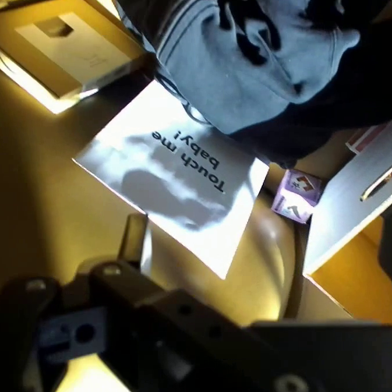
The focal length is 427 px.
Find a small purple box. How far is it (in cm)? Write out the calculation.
Pixel: (297, 197)
Endpoints: (288, 218), (307, 173)
Apparent span = √((307 - 288)² + (218 - 173)²) = 49 px
Physical span ≈ 8.8 cm
Depth = focal length · physical span / apparent span = 427 · 8.8 / 49 = 76.7 cm
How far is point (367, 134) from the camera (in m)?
0.710
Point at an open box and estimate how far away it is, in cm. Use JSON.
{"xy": [349, 207], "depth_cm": 59.2}
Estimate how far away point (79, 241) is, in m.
0.488
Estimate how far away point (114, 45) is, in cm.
69.2
